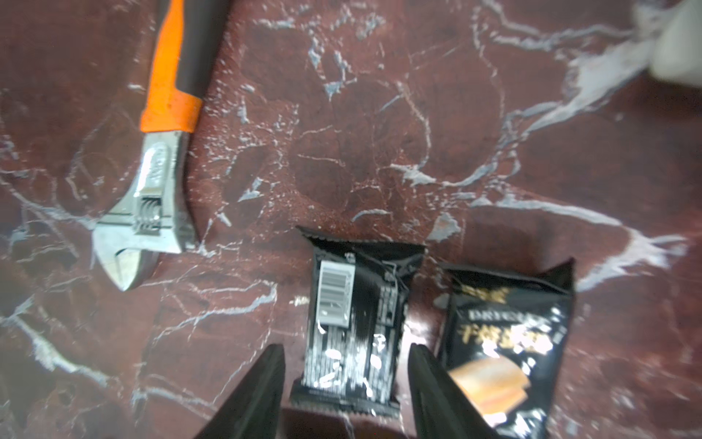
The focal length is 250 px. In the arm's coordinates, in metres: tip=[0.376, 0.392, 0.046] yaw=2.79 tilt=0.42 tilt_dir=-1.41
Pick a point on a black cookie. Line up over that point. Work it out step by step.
Black cookie: at (353, 323)
Spot straight below the gripper: (353, 335)
Offset right in the picture ≈ -0.001 m
Offset up in the picture ≈ 0.005 m
Picture right, in the arm's axes = (cos(yaw), sin(yaw)) = (cos(2.79), sin(2.79)) = (-0.939, 0.344)
Picture up, in the arm's axes = (-sin(yaw), cos(yaw)) = (-0.344, -0.939)
Move = offset right * picture right + offset up * picture up = -0.001 * (-0.939, 0.344) + 0.005 * (-0.344, -0.939) = (-0.001, -0.005) m
New position = tip + move = (0.376, 0.392) + (-0.001, -0.005) = (0.375, 0.387) m
Length of the move = sqrt((-0.001)^2 + (-0.005)^2) = 0.005 m
Lined up before moving (within 0.02 m)? 0.005 < 0.02, so yes
